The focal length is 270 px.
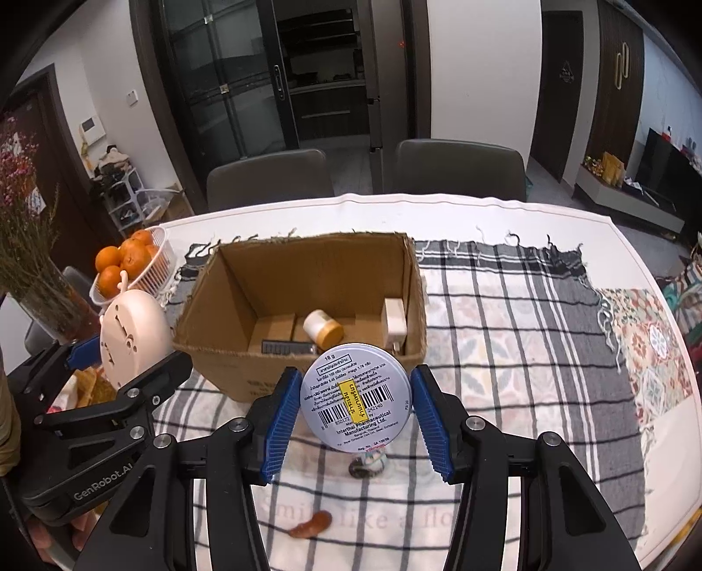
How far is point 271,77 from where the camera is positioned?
1.001 metres

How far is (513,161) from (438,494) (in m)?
0.755

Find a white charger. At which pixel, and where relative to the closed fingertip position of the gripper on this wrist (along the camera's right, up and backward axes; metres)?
(395,325), offset (0.047, 0.010, -0.190)

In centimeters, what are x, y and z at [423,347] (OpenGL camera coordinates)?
(5.0, -3.3, -19.1)

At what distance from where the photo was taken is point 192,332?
0.248 m

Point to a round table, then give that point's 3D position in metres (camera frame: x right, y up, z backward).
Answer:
[461,211], at (0.238, 0.205, -0.551)

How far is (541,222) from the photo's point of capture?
51.2 centimetres

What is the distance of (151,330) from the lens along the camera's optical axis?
0.115 metres

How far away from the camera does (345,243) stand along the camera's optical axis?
0.948 feet

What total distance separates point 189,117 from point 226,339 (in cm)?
168.5

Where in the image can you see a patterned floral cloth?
(650, 347)

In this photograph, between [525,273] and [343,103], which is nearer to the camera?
[525,273]

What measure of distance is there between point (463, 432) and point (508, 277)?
423 millimetres

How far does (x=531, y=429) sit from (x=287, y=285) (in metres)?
0.371

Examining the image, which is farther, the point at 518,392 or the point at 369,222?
the point at 369,222

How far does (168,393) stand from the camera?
0.108 meters

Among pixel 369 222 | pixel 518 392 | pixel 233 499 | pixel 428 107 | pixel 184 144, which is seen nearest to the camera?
pixel 233 499

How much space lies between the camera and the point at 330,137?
115.63 inches

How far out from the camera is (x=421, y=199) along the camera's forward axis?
1.925 ft

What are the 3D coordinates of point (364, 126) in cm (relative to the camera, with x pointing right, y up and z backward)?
(11.6, 212.8, -278.2)

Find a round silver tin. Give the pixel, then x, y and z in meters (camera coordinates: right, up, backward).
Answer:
[356,395], at (0.000, -0.040, -0.110)

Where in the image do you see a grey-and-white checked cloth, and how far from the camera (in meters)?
(527, 334), 0.346 meters

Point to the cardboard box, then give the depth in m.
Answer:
(311, 274), 0.329 m
